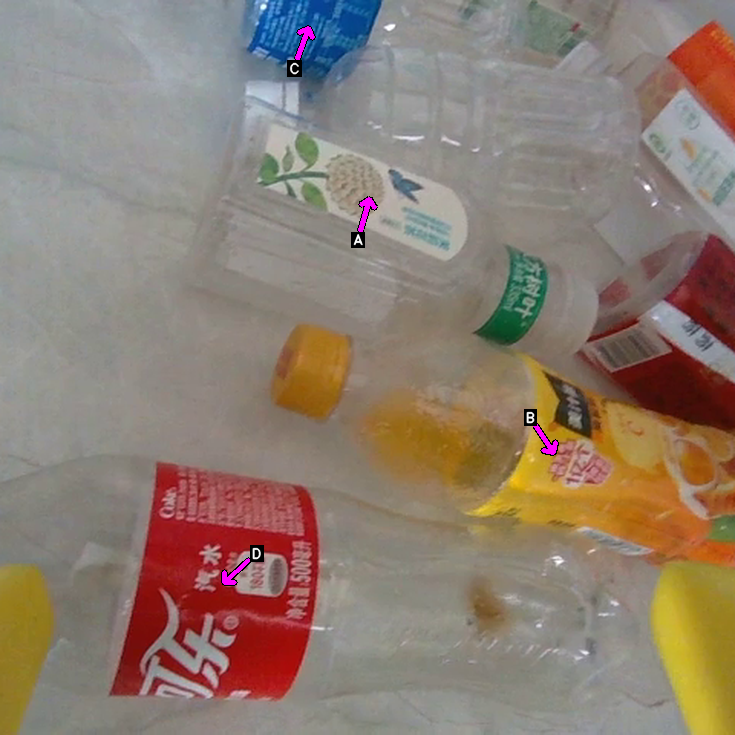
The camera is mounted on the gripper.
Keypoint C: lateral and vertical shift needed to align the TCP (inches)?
It needs 0.6 inches left and 3.6 inches up.
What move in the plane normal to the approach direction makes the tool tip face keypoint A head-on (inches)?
You'd go 0.3 inches right and 1.4 inches up.
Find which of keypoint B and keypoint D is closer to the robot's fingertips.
Keypoint D is nearest.
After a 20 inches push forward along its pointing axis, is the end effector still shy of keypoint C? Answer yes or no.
no
